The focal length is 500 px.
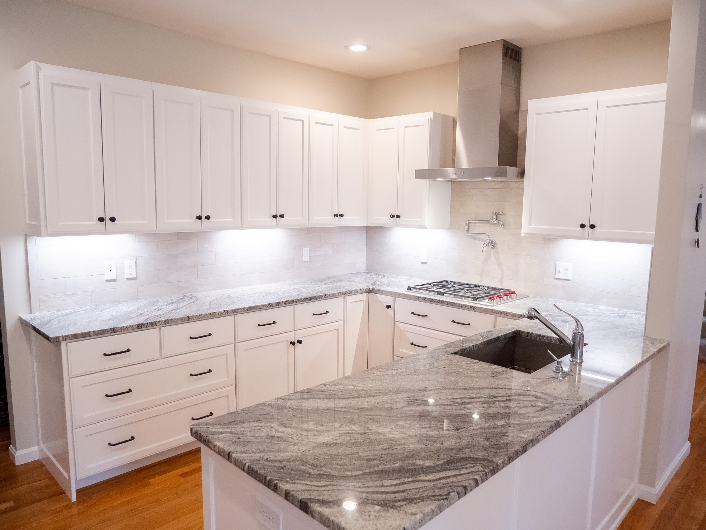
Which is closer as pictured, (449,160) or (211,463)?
(211,463)

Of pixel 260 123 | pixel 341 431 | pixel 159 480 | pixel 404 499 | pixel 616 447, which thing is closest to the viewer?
pixel 404 499

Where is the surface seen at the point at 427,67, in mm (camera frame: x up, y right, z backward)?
(1670, 632, -4203)

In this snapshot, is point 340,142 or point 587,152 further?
point 340,142

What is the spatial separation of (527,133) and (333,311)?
1.84 m

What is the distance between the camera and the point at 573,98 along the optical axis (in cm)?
308

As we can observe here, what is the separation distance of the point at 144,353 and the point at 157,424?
0.44 metres

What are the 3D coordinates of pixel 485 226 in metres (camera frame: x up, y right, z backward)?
(0.31, 1.04, -3.92)

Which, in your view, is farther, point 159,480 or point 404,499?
point 159,480

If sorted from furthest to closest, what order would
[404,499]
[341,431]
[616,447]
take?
[616,447] > [341,431] > [404,499]

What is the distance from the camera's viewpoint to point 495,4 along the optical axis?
9.32 ft

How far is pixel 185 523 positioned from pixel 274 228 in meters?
1.98

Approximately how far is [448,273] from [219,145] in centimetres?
209

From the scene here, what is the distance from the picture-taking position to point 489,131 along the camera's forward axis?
11.6ft

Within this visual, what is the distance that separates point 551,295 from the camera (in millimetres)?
3584

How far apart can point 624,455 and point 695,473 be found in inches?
37.7

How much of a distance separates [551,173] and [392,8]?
4.67 ft

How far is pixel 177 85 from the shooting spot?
134 inches

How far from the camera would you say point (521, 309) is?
3195 mm

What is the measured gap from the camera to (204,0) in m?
2.82

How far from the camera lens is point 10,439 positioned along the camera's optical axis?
3.23 meters

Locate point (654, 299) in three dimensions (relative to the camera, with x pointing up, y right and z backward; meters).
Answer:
(-0.17, 1.55, -2.55)

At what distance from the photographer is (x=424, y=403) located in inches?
65.9
